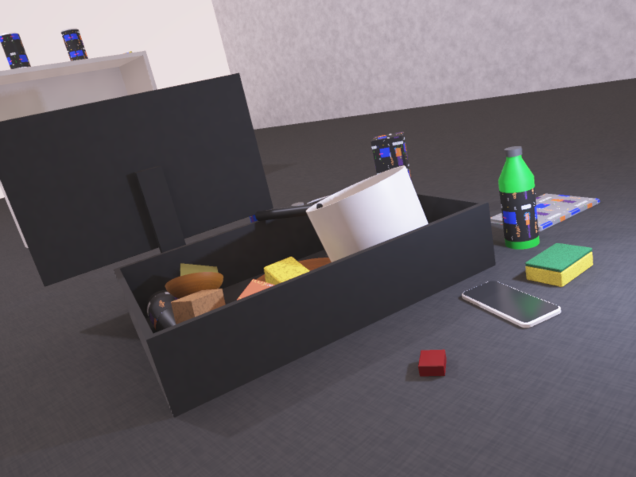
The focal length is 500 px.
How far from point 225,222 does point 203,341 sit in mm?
565

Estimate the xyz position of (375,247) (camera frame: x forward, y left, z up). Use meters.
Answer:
(0.775, -0.090, -0.014)

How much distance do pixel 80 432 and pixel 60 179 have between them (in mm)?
544

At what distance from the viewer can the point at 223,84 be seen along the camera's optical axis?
1.147 meters

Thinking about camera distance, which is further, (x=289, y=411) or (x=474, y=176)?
(x=474, y=176)

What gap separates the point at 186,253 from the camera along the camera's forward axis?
1.033 meters

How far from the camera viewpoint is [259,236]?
3.617 ft

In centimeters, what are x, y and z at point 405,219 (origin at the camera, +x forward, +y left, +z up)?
(85.1, -14.9, 3.3)

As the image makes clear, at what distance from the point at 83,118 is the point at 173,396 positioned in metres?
0.641

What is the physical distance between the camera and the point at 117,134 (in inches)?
41.40

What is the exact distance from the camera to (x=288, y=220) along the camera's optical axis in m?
1.128

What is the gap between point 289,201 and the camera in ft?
5.827

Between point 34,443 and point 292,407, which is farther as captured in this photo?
point 34,443

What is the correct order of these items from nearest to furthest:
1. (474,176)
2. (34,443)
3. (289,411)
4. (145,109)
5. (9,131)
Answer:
(289,411) < (34,443) < (9,131) < (145,109) < (474,176)

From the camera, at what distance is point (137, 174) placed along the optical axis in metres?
1.059

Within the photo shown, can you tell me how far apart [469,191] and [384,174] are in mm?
508

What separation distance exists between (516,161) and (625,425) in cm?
53.4

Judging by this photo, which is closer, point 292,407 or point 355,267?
point 292,407

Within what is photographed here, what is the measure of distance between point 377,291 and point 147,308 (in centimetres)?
44.2

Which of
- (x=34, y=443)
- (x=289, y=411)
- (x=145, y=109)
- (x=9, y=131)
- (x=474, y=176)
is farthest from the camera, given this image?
(x=474, y=176)

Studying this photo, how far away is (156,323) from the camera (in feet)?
2.814

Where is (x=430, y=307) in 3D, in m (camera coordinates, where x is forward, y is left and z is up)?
(0.808, -0.182, -0.112)

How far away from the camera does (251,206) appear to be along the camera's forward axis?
122.9 centimetres
